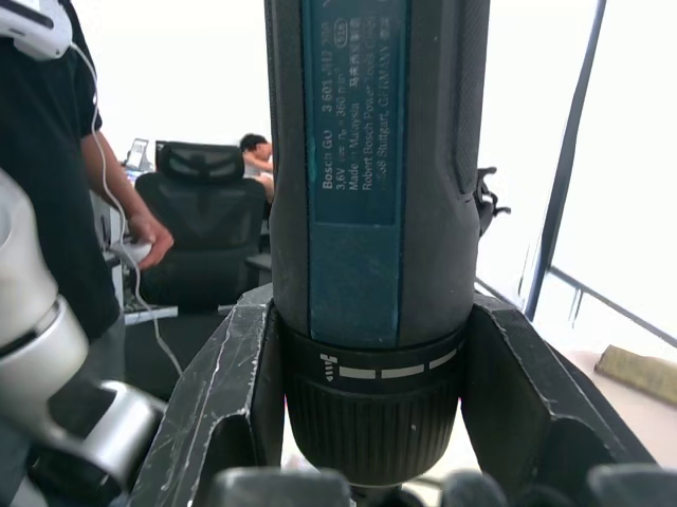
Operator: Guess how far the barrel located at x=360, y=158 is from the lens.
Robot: 6.2 centimetres
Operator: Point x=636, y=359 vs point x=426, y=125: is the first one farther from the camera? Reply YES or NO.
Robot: YES
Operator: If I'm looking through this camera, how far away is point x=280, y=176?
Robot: 6.8 centimetres
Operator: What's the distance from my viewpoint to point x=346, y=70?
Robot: 6.0 centimetres
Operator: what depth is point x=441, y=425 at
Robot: 8.2 centimetres
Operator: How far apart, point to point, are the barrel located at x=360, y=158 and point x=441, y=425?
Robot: 5.5 centimetres
